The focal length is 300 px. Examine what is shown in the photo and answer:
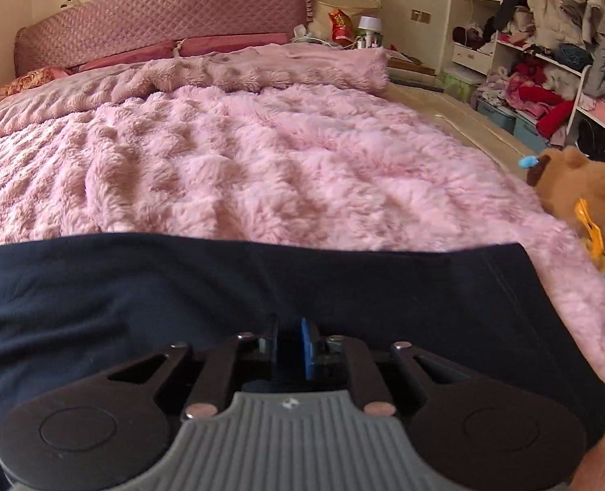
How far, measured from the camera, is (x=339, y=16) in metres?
1.33

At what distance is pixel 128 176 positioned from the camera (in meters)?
0.26

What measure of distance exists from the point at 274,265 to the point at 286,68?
588mm

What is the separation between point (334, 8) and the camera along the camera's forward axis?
1.36 meters

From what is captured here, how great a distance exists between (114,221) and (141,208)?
0.03 metres

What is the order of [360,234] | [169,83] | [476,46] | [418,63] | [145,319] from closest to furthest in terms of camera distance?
[145,319] → [360,234] → [169,83] → [418,63] → [476,46]

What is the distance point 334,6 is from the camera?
135.0 cm

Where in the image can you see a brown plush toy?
(579, 182)

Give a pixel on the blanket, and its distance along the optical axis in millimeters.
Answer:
(255, 161), 288 millimeters

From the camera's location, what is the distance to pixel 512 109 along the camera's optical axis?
4.592 ft

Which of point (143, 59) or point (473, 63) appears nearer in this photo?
point (143, 59)

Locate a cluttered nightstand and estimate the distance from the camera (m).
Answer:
(344,24), 1.328 m

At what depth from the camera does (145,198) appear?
0.23 m

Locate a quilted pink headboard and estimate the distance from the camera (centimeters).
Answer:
[154, 24], 125.8 centimeters

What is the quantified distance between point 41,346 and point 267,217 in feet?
0.59

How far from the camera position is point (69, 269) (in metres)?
0.16

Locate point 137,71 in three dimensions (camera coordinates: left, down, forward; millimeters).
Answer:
(374, -403, 539)

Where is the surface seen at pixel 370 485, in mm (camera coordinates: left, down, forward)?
(-12, 41, 39)

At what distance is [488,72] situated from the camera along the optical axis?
155.7cm

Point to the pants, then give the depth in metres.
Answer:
[133,303], 0.150 metres

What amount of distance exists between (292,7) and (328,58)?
3.631ft

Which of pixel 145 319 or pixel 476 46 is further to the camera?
pixel 476 46
